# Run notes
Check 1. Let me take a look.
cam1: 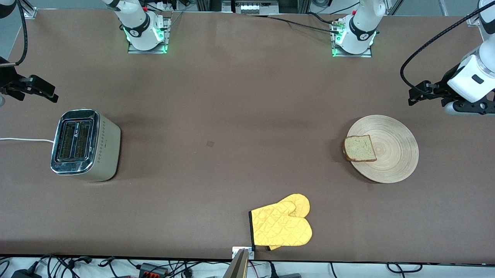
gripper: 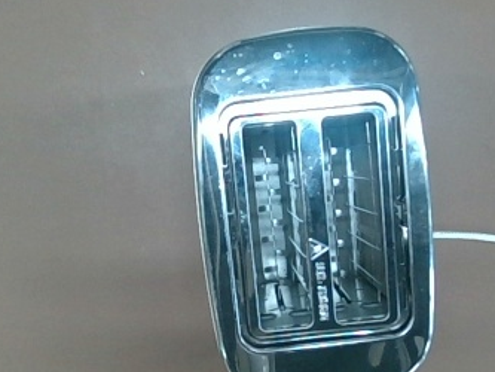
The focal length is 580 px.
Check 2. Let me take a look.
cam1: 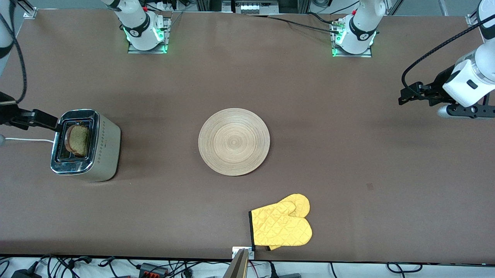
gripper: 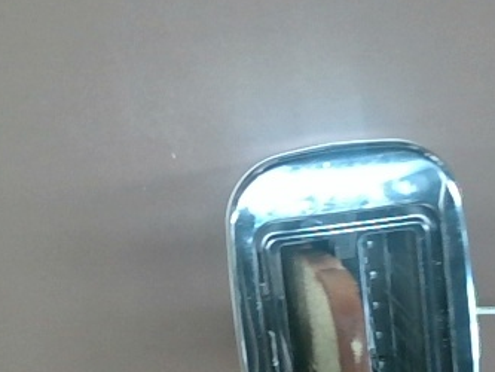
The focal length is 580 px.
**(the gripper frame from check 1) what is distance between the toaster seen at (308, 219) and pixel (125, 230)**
23.5 cm

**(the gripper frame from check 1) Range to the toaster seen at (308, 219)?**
38.9 cm

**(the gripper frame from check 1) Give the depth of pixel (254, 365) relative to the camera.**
38.6 cm

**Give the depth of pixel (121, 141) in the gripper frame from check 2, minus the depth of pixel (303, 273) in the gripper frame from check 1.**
15.2 cm

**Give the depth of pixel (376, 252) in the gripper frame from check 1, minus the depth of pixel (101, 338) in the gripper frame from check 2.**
-13.5 cm

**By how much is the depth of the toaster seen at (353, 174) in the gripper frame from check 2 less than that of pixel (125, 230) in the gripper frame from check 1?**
19.8 cm

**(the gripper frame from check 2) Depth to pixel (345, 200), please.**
36.3 cm

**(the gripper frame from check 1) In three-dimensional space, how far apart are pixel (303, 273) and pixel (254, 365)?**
7.2 cm

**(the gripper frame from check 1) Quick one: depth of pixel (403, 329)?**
38.8 cm

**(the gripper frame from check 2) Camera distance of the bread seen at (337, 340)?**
31.6 cm

